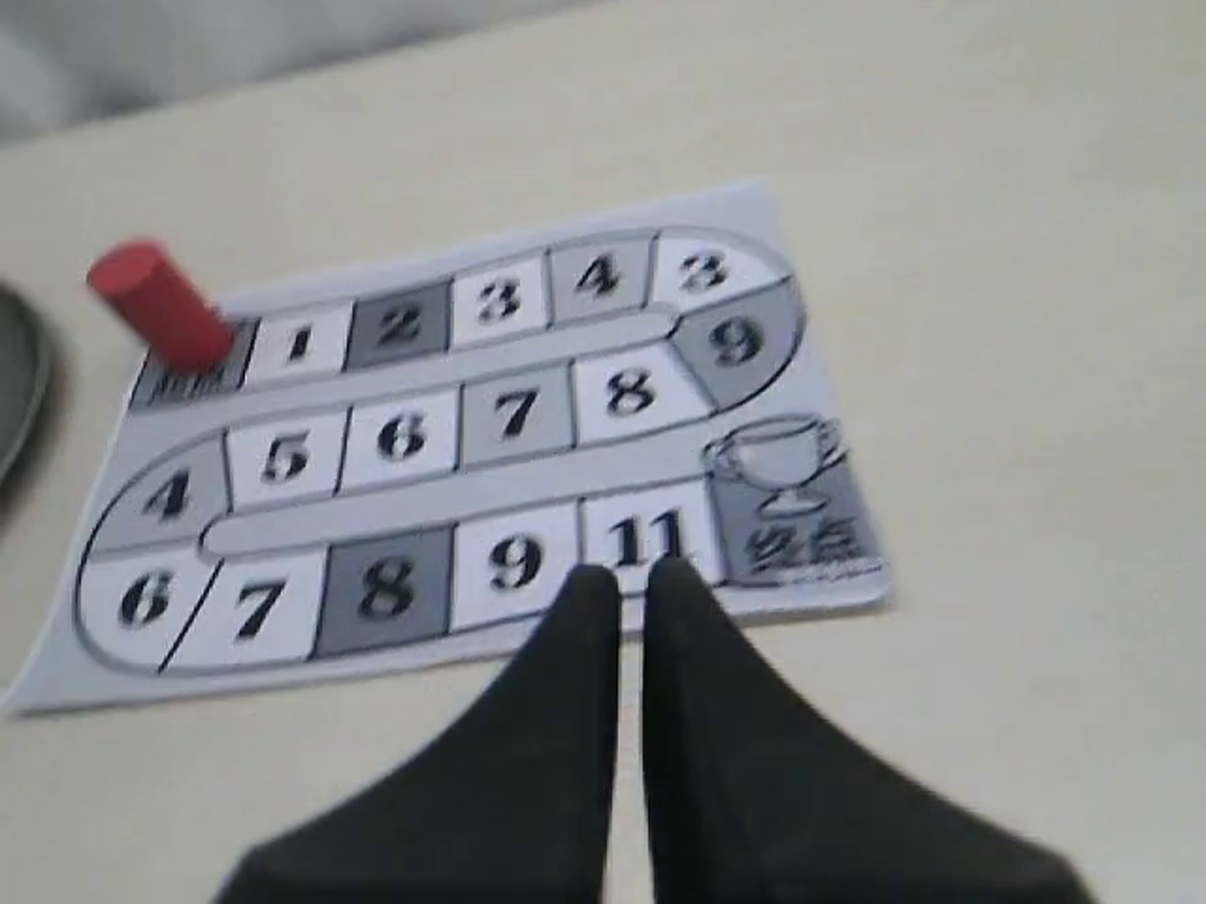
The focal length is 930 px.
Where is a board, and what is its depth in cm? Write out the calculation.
Pixel: (472, 434)
Edges: (95, 490), (831, 392)
Apparent size = sqrt((831 - 95)^2 + (490 - 392)^2) = 742 px
Actual size: about 29.4 cm
Depth = focal length * actual size / apparent size = 930 * 29.4 / 742 = 36.8 cm
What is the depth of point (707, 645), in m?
0.09
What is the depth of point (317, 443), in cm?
37.2
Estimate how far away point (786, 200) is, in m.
0.41
